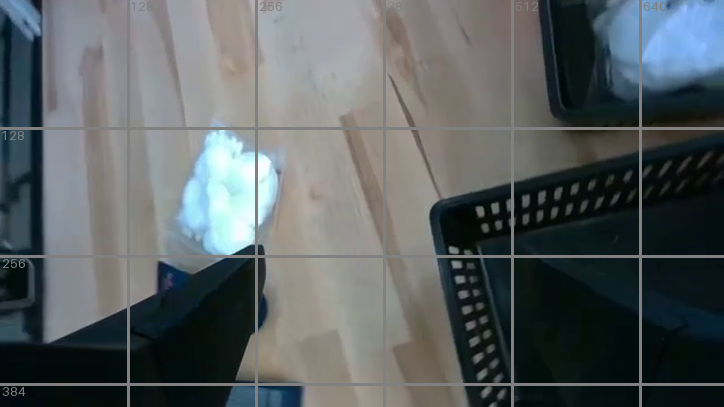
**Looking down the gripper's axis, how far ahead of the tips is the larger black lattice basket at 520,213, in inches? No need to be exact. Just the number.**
3

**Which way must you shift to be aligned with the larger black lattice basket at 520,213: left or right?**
right

